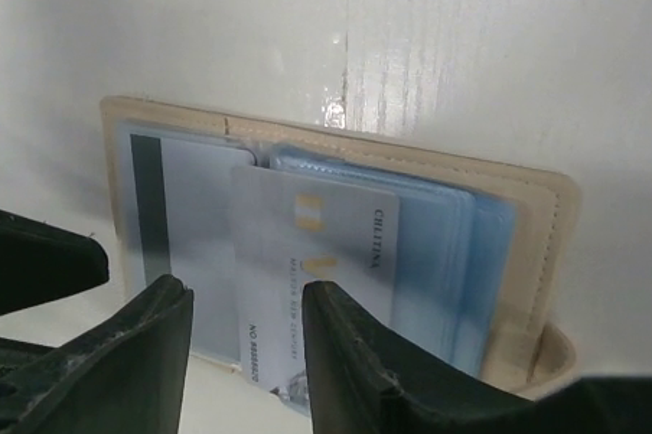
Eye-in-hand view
the card holder at (x=544, y=198) approach depth from the gripper tips	1.0 cm
lateral gap from the jaws to the card holder at (x=544, y=198)	7.3 cm to the right
